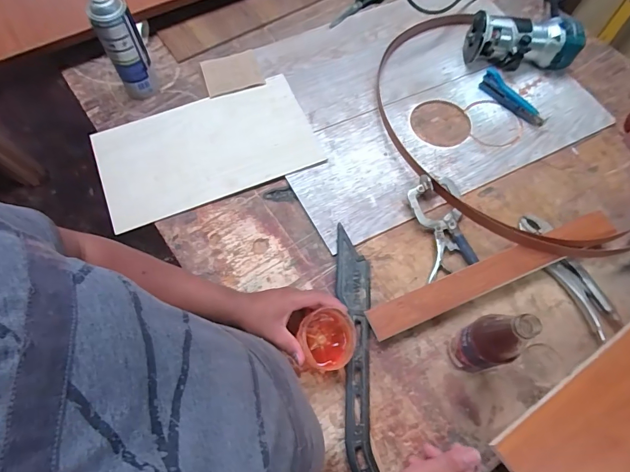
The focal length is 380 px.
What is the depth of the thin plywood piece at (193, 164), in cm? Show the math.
Edge pixels: (102, 189), (307, 118)
Actual size: about 39.0 cm
Size in pixels = sqrt((307 - 102)^2 + (189 - 118)^2) = 217 px
Depth = focal length * actual size / size in pixels = 380 * 39.0 / 217 = 68.3 cm
